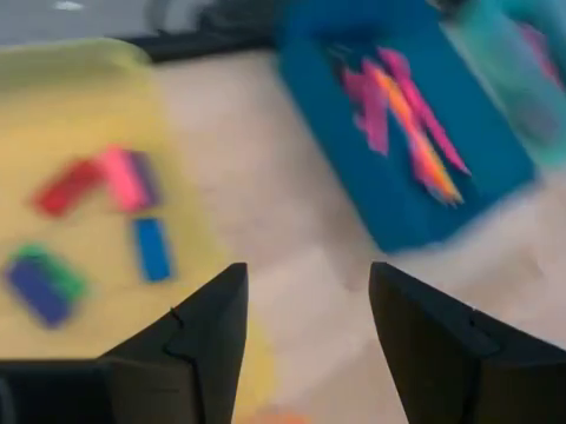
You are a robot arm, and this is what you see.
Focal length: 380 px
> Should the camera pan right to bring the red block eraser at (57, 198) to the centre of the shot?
no
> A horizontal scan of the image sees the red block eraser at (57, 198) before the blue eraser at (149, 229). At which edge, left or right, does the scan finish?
right
